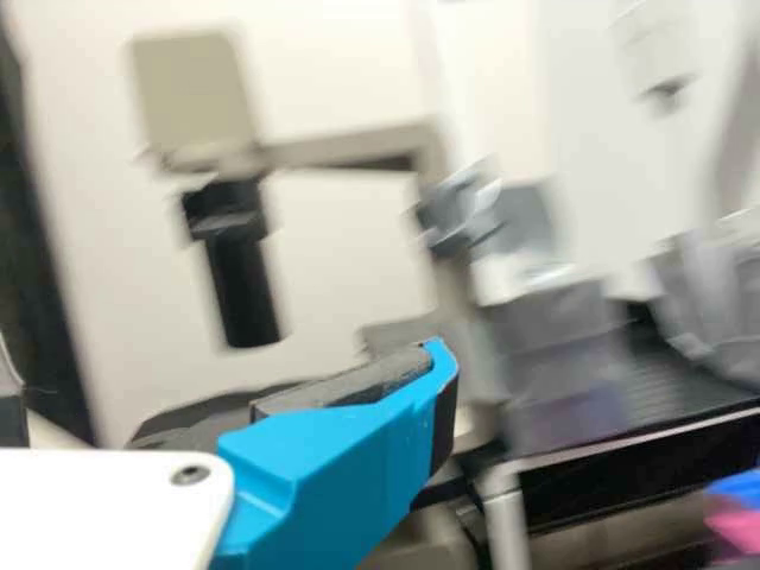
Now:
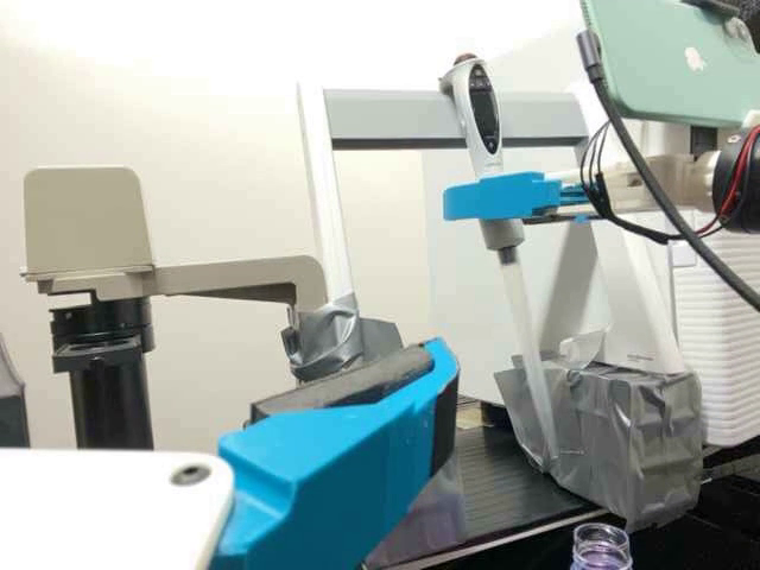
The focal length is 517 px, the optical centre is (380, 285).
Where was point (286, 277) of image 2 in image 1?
[405, 148]
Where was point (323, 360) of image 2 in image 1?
[453, 238]
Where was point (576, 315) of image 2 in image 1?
[743, 184]
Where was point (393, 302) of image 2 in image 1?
hidden
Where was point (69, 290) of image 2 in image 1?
[188, 165]
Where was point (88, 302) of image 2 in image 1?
[205, 182]
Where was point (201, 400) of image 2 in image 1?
[309, 314]
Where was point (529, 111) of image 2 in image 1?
out of view
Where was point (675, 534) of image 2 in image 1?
out of view
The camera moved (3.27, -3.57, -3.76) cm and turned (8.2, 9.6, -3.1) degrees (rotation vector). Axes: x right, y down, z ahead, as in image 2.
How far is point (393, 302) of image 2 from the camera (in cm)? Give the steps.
In image 1: hidden, so can't triangulate
Depth ~ 123.5 cm
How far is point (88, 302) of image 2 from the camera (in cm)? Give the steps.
In image 1: (205, 182)
Lens distortion: small
Corrected for the turn = (205, 182) rotated by (-8.2, -9.6, 3.1) degrees = (111, 241)
Shift in y = 241 - 302 = -61 px
Pixels from centre = 241 - 285 = -44 px
Depth = (focal length * move down - pixels from centre * move ahead) / shift = (517 * (-3.57) - (-44) * (-3.76)) / (-61) = (-1845.69 - 165.44) / (-61) = -2011.13 / (-61) = 33.0 cm
